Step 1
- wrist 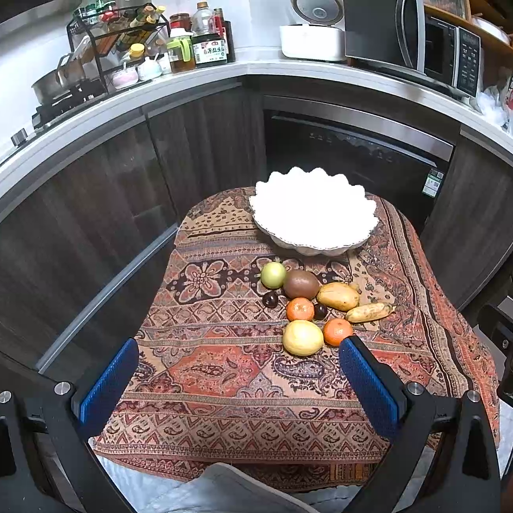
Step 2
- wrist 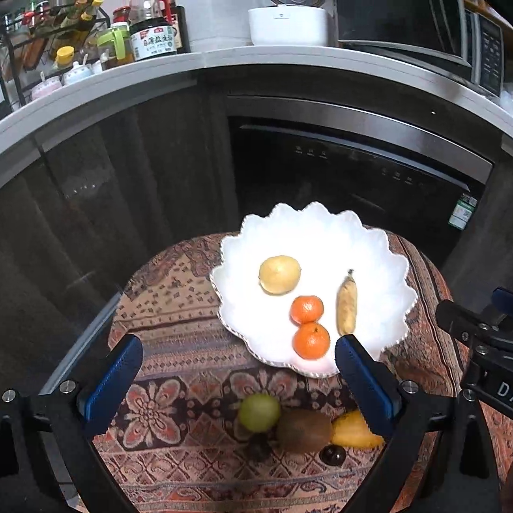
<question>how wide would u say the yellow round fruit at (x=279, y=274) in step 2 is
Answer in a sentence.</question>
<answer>I'd say 6.0 cm.</answer>
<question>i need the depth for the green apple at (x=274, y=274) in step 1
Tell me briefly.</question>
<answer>Somewhere near 42.1 cm.</answer>
